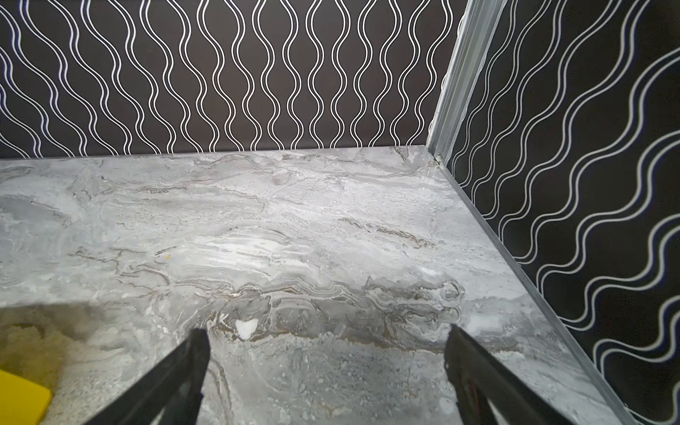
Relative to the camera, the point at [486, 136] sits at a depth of 39.4 centimetres.
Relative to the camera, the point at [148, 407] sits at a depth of 6.1 centimetres.
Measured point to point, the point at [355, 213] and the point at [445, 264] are 12.8 centimetres apart.
